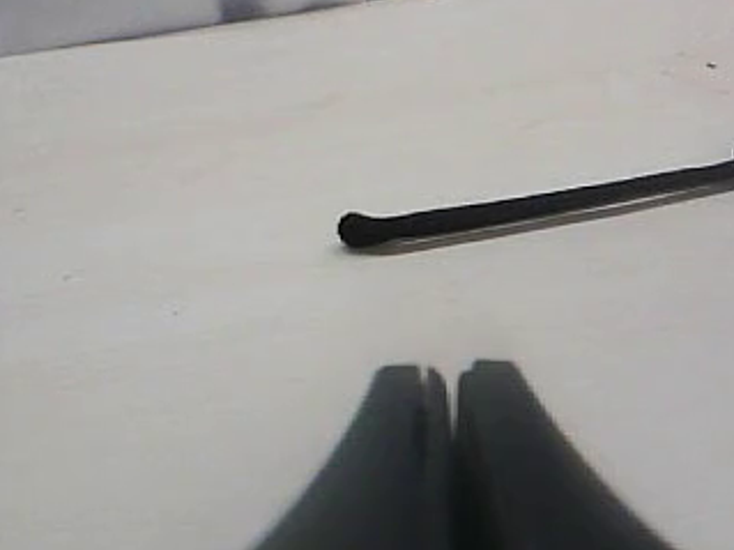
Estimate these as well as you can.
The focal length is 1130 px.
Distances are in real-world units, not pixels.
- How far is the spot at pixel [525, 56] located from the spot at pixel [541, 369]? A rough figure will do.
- ~24 centimetres
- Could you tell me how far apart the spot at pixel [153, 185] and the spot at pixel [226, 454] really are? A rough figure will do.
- ~18 centimetres
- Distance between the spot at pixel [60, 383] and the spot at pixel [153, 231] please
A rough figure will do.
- ~9 centimetres
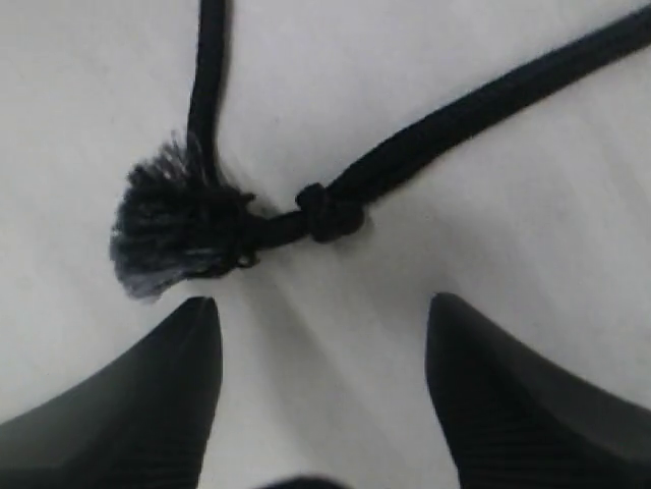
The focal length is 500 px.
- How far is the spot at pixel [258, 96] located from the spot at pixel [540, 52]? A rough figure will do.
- ~8 centimetres
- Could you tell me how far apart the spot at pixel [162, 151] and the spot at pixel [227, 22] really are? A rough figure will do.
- ~4 centimetres
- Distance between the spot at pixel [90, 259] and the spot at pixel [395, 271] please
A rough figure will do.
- ~10 centimetres
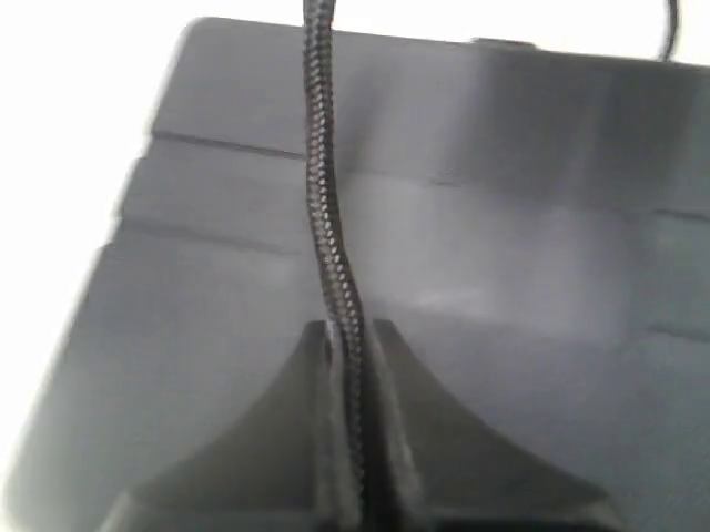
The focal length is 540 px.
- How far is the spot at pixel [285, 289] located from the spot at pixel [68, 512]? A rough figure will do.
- ~9 centimetres
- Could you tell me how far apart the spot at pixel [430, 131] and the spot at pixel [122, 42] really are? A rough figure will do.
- ~22 centimetres
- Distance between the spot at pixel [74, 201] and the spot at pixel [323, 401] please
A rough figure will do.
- ~25 centimetres
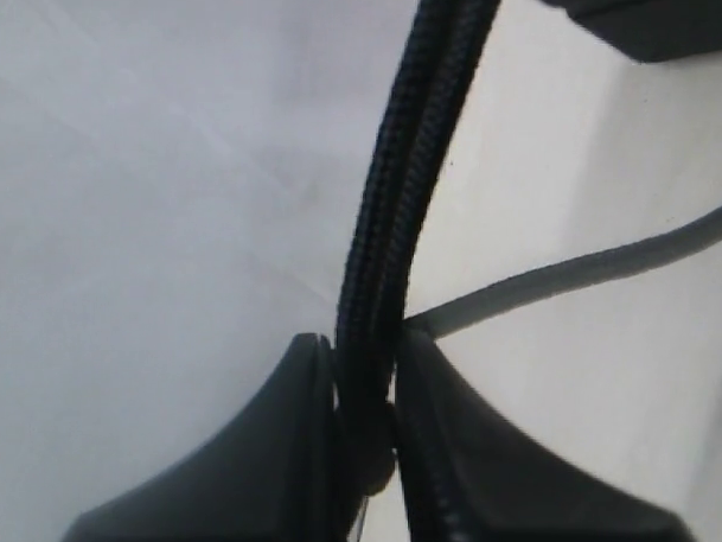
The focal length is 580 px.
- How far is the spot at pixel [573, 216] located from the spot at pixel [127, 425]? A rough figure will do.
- ~26 centimetres
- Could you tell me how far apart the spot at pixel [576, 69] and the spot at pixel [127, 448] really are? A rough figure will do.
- ~31 centimetres
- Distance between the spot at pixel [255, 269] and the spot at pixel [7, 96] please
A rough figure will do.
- ~15 centimetres
